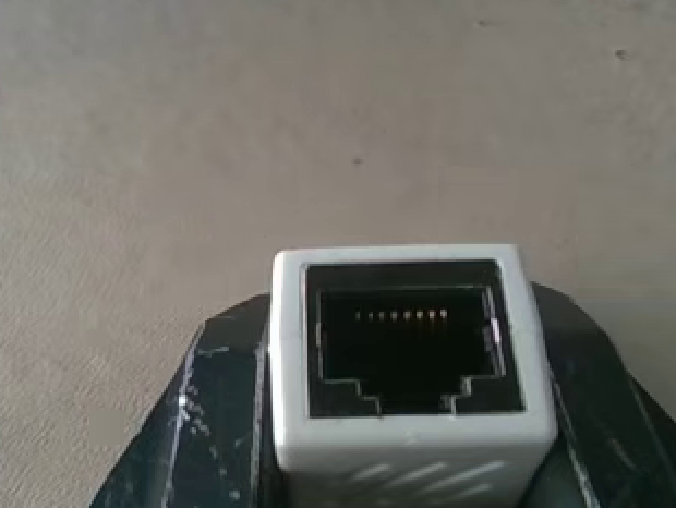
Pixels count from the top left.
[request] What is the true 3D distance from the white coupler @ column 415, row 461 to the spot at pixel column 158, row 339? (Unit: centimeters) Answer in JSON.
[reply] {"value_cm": 4.6}
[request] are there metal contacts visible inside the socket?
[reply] yes, a row of them
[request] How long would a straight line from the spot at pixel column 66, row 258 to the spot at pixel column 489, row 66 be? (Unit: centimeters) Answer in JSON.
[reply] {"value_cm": 6.8}
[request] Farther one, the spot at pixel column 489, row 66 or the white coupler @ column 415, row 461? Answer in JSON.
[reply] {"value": "spot at pixel column 489, row 66"}
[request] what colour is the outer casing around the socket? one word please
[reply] white
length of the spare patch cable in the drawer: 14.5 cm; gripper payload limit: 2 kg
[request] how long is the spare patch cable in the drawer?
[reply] the spare patch cable is 14.5 cm long.
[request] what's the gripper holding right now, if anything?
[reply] it's holding a small block-shaped connector with a network-style socket in its end.
